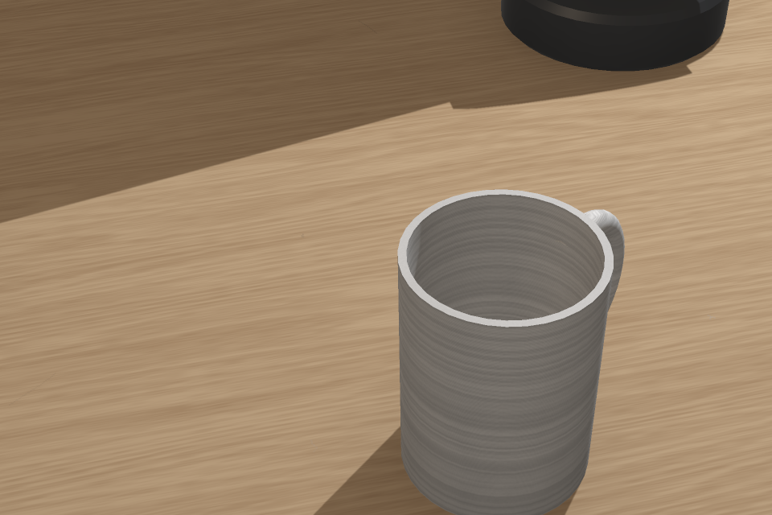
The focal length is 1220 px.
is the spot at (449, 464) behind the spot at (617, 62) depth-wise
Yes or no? no
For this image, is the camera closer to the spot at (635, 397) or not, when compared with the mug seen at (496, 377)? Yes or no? no
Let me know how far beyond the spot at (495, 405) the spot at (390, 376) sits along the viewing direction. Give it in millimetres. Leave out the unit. 99
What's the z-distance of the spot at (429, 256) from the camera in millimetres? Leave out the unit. 441
